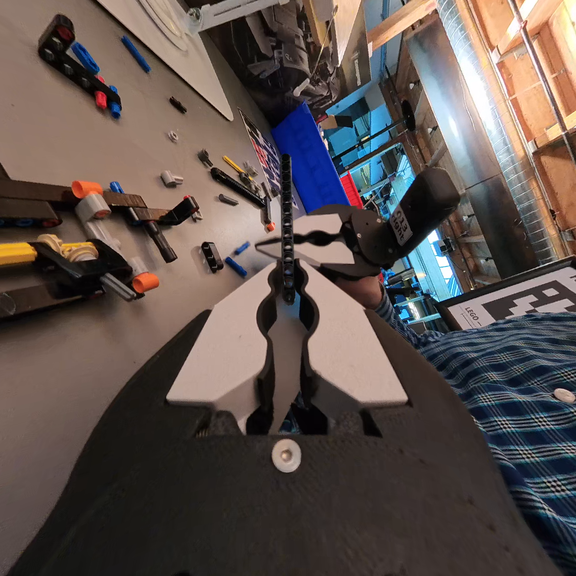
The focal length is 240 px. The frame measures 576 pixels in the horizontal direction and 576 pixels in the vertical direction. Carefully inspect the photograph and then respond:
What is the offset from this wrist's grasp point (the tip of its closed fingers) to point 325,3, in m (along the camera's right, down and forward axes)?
(0.043, -0.312, 0.127)

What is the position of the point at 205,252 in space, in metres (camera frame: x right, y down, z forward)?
(-0.063, -0.027, 0.184)

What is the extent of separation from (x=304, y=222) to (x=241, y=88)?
17.13 inches

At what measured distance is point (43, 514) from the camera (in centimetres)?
7.2

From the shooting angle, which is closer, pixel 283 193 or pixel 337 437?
pixel 337 437

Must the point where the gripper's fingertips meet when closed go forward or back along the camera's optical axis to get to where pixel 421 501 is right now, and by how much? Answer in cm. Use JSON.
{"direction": "back", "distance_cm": 10.9}

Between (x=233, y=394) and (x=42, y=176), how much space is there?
0.127 m

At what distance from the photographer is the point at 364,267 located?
25.7cm

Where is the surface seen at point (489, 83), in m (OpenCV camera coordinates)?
(2.411, -2.447, 2.892)

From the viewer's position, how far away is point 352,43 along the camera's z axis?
0.504m

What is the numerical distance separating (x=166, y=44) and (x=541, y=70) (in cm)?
388.2

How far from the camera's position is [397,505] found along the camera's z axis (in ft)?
0.140

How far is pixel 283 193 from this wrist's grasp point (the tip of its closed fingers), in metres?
0.046

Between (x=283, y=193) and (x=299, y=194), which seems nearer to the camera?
(x=283, y=193)

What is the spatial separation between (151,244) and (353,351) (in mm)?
131

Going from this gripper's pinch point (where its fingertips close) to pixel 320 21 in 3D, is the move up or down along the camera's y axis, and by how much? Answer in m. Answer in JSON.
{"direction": "up", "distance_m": 0.325}

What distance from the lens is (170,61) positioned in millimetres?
248

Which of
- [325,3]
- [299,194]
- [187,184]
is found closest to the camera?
[187,184]

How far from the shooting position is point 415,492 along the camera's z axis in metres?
0.044

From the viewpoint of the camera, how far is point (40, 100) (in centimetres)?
11.7

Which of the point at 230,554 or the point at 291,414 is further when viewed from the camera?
the point at 291,414

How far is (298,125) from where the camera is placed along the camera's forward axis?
565 millimetres

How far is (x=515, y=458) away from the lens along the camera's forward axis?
0.616 feet

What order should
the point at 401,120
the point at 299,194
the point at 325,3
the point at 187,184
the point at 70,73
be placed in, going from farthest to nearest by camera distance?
the point at 401,120
the point at 299,194
the point at 325,3
the point at 187,184
the point at 70,73

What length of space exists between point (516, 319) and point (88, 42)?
1.840ft

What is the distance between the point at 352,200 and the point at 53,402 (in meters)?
1.963

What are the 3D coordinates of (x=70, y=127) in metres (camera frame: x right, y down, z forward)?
(-0.113, -0.084, 0.126)
